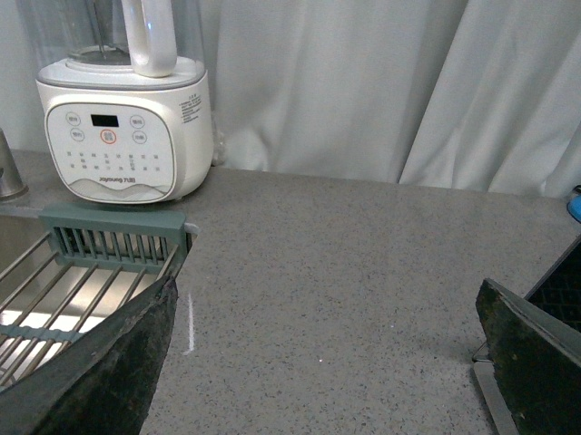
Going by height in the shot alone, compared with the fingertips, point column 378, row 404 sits lower.
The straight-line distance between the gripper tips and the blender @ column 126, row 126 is 417 millimeters.
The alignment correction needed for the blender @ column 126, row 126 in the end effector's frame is 208 millimeters to the left and 50 millimeters down.
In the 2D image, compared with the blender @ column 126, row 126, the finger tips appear lower.
